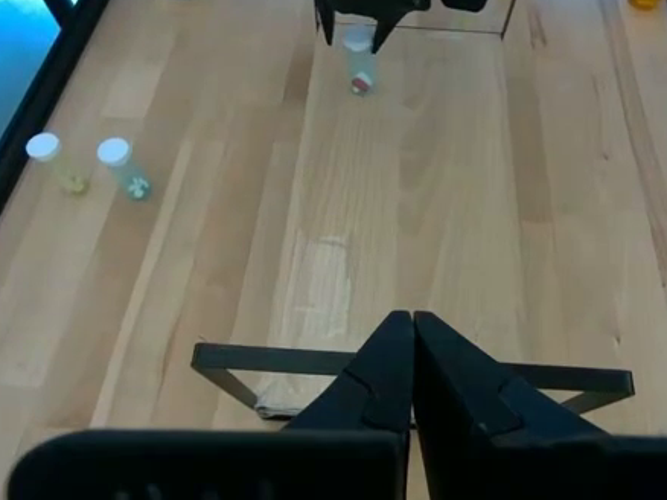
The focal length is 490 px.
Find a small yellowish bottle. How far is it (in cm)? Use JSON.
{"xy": [44, 144], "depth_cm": 41.9}
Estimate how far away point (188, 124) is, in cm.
51.5
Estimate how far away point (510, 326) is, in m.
0.38
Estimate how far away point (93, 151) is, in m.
0.49
